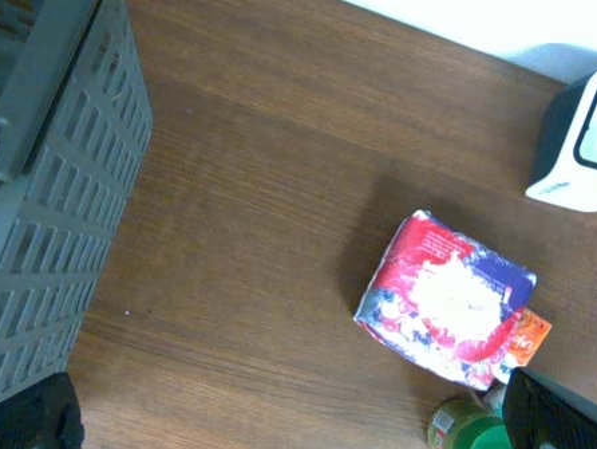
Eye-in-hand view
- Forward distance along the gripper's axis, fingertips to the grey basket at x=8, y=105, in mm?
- 104 mm
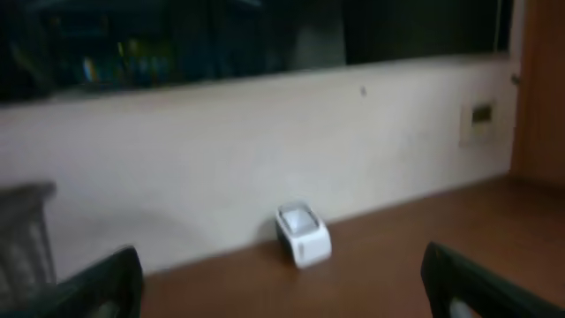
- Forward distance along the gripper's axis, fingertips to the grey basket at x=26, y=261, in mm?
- 159 mm
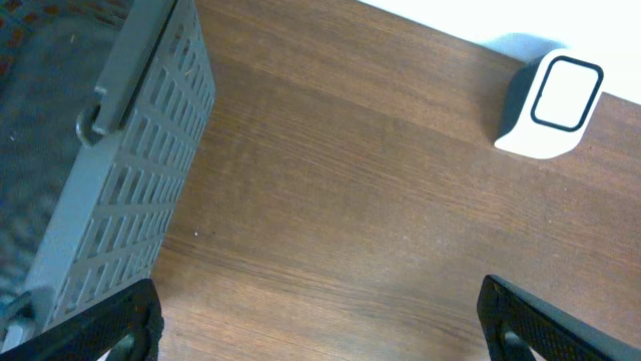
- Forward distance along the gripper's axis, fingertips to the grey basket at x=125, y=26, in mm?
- 122 mm
